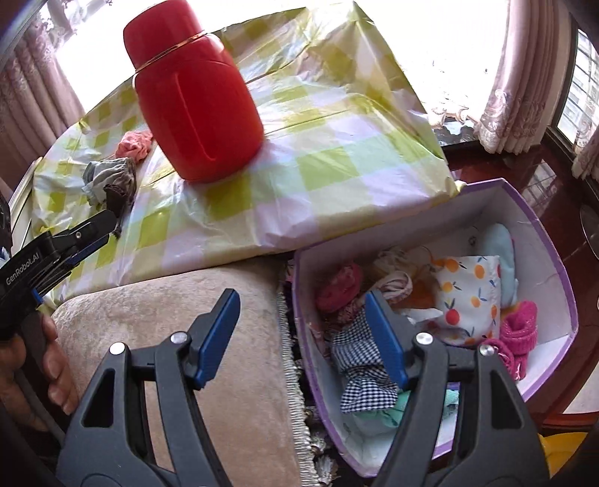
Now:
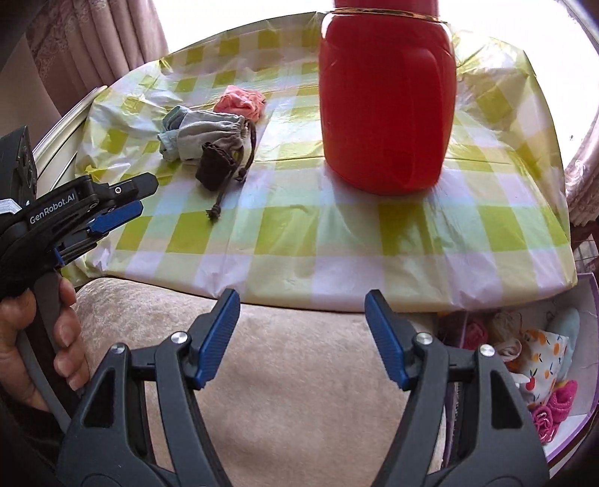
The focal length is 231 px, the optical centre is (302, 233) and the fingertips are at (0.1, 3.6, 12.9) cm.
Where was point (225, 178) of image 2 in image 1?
[122, 206]
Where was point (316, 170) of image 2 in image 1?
[174, 180]
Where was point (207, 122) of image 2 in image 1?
[107, 169]
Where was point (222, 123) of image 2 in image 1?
[116, 166]
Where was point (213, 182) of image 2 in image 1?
[116, 212]
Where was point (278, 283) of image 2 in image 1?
[146, 264]
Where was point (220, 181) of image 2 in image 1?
[120, 209]
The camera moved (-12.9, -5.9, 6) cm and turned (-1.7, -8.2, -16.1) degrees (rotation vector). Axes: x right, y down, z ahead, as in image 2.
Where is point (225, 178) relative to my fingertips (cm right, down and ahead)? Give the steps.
Match in image 1: (122, 206)
Lens distortion: too large to triangulate
Estimated depth ≈ 25.3 cm
Right of the camera ≈ -9.0 cm
Down from the camera ≈ -6.5 cm
Offset = (right, down, depth) − fingertips = (-9.0, -6.5, 25.3) − (0.1, 3.6, 12.9) = (-9.1, -10.1, 12.4) cm
If I closed now, would that point be between the fingertips? no
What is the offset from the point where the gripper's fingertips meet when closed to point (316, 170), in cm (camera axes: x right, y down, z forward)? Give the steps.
Match in image 1: (174, 180)
Lens distortion: too large to triangulate
Estimated depth ≈ 25.1 cm
Right of the camera ≈ 1.5 cm
Down from the camera ≈ -7.0 cm
Offset = (right, down, depth) − fingertips = (1.5, -7.0, 25.1) − (0.1, 3.6, 12.9) = (1.4, -10.6, 12.2) cm
If I closed now, would that point be between the fingertips? no
